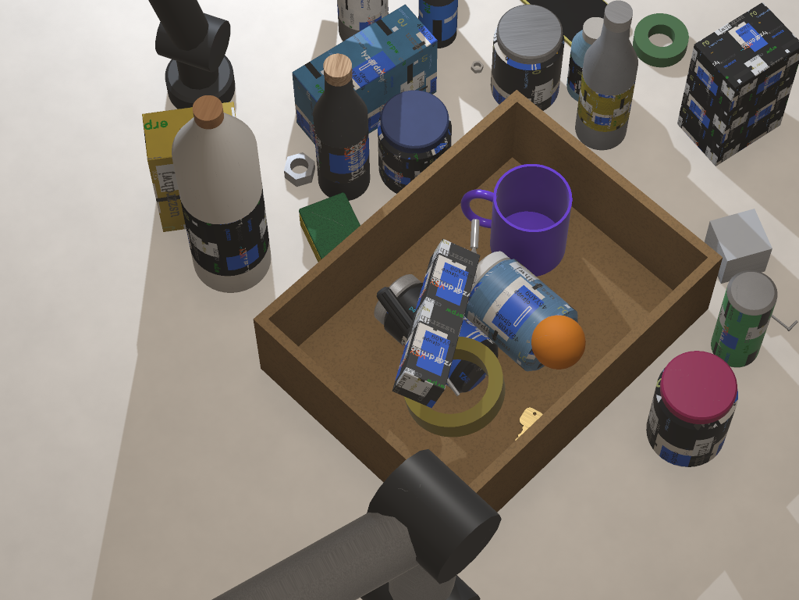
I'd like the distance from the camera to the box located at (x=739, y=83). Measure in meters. 2.20 m.
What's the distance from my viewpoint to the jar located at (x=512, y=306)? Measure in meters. 2.16 m.
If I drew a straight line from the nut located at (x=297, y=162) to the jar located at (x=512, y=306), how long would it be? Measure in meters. 0.34 m.
